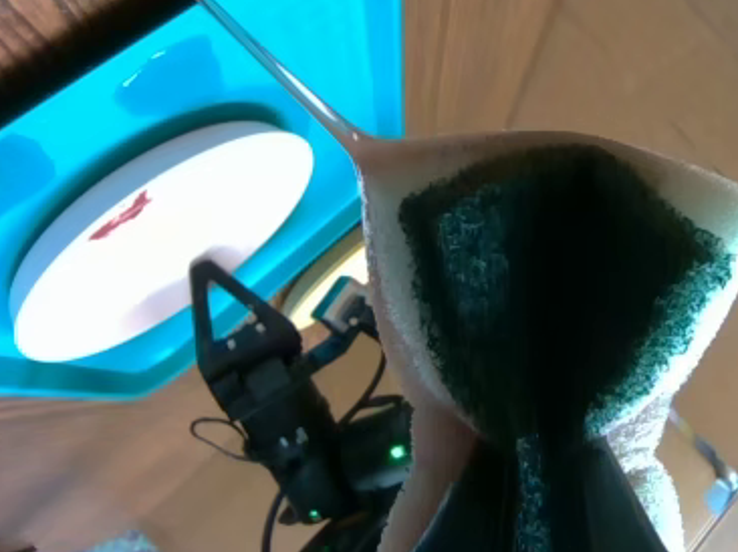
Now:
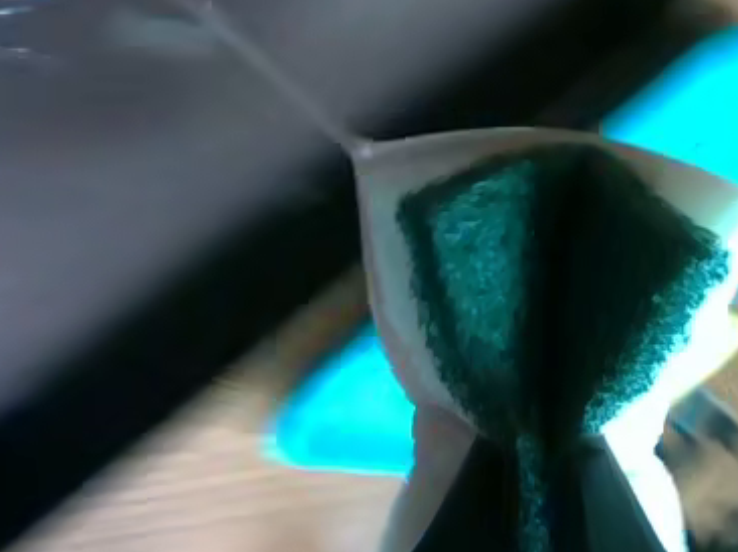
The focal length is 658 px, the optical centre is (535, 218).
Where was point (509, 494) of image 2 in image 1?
on the gripper
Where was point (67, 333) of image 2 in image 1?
out of view
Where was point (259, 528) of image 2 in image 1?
out of view
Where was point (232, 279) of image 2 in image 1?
out of view
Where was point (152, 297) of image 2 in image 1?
out of view
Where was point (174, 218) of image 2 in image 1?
out of view
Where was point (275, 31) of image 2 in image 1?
out of view
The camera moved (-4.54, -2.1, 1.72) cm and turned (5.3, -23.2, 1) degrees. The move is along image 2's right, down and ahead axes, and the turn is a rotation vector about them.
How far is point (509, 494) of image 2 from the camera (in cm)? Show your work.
Match in image 1: it moves with the camera, so can't triangulate
Estimated depth ≈ 6.9 cm
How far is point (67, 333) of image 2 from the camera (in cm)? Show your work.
Match in image 1: out of view, so can't triangulate
Estimated depth ≈ 18.0 cm
